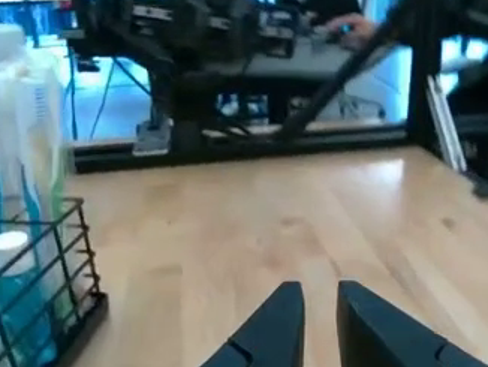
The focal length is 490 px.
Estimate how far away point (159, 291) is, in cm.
42.4
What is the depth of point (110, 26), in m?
0.530
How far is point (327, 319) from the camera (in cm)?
37.9
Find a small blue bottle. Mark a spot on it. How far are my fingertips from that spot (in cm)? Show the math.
Where the fingertips would meet: pixel (315, 298), depth ≈ 11.0 cm
Small blue bottle: pixel (18, 288), depth ≈ 29.8 cm
Ahead = object depth - fingertip depth = 29.8 - 11.0 = 18.8 cm
Right of the fingertips ≈ -16.6 cm
Down from the fingertips ≈ 2.7 cm
Straight-line distance = sqrt(ahead^2 + right^2 + down^2) = sqrt(18.8^2 + (-16.6)^2 + 2.7^2) = 25.2 cm
